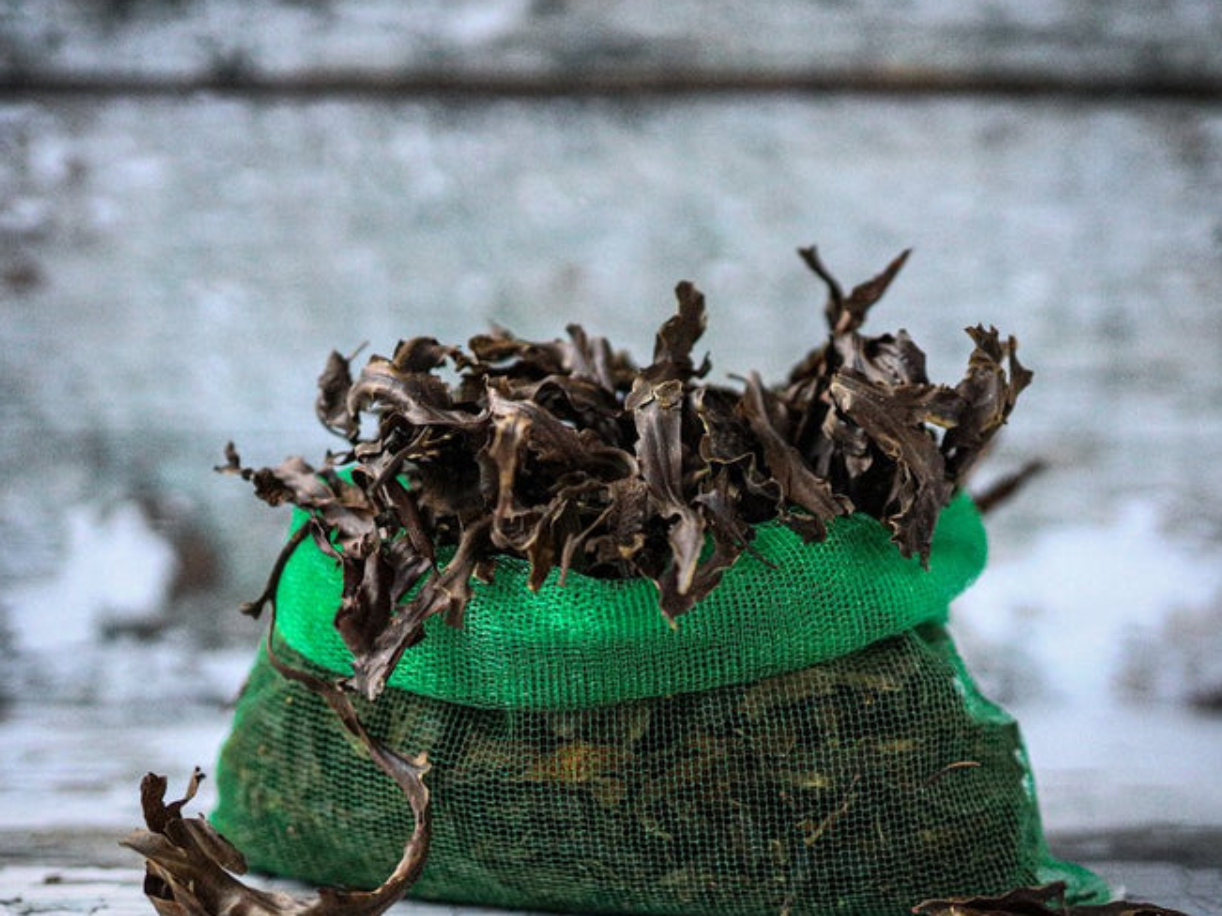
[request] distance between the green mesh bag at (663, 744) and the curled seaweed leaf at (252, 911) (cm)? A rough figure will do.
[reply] Roughly 7 cm in a straight line.
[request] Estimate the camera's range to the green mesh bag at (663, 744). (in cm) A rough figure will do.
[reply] About 35 cm from the camera.
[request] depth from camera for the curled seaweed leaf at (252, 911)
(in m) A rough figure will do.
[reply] It's 0.33 m away.
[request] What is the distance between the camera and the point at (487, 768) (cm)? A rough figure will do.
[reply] Close to 36 cm.
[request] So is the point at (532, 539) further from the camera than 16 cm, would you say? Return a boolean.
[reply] True
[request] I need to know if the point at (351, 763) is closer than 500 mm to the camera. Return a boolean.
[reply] True
